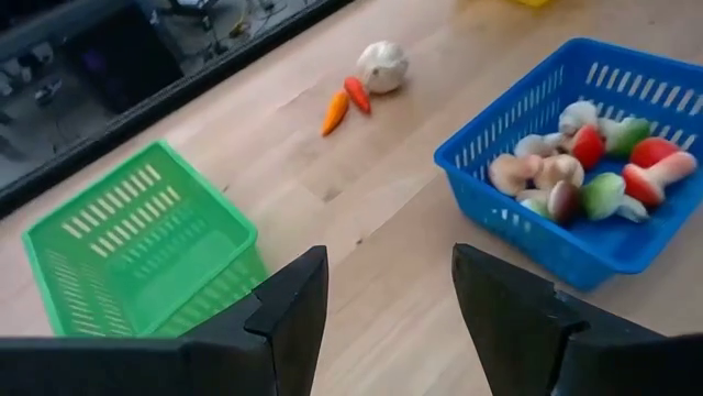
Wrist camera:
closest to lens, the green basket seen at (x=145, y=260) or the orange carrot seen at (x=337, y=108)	The green basket
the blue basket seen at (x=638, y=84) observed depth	9 inches
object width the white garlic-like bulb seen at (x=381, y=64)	2 inches
